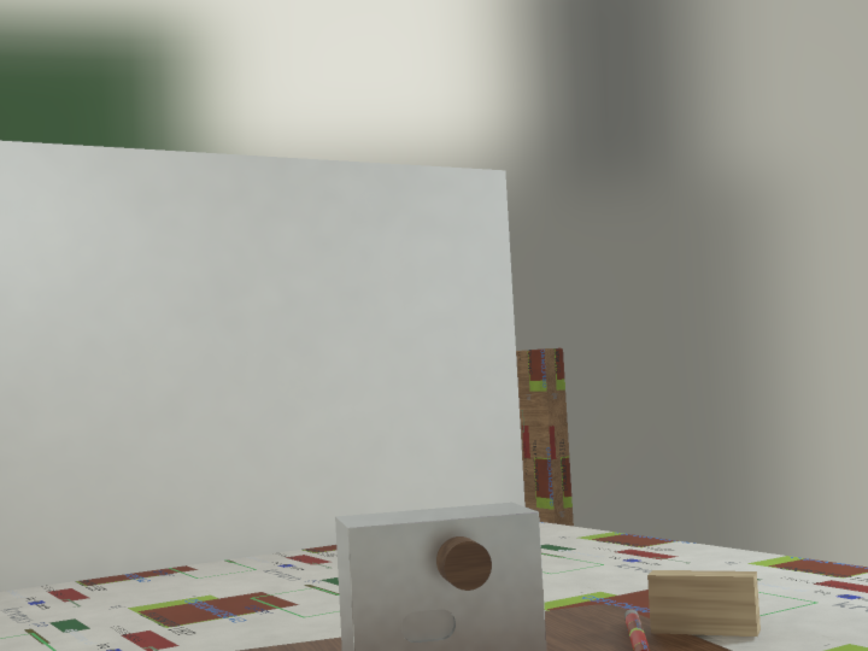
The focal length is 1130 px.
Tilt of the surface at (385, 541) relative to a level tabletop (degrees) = 90°
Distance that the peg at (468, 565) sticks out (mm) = 23 mm
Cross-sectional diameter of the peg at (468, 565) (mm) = 29 mm
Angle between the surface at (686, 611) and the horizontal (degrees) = 90°
